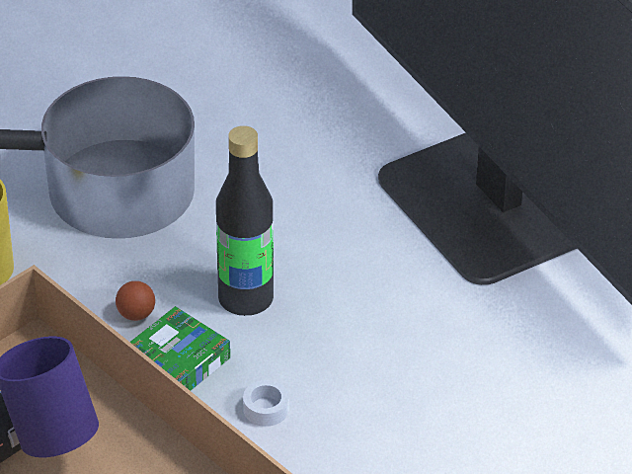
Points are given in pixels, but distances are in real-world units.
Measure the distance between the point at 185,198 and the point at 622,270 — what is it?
516mm

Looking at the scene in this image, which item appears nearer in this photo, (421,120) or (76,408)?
(76,408)

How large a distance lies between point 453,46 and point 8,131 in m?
0.498

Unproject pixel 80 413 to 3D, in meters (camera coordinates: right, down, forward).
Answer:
(-0.230, 0.172, 2.364)

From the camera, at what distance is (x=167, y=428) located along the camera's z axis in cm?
248.2

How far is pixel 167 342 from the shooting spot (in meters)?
2.537

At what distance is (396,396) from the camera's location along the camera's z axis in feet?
8.270

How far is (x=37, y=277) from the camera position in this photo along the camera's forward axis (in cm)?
255.2

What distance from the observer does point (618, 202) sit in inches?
96.59

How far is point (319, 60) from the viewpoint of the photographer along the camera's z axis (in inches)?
114.94

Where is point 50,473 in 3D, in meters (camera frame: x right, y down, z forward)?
(-0.267, 0.238, 2.437)

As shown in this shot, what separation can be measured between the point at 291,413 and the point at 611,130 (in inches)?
17.30

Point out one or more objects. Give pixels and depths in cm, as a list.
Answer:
- pot (116,144): 279.9 cm

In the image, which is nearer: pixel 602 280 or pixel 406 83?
pixel 602 280

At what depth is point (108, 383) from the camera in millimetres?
2527

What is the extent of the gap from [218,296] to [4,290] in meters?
0.237

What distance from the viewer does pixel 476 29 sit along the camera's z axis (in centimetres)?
259.1

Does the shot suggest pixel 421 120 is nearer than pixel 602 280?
No
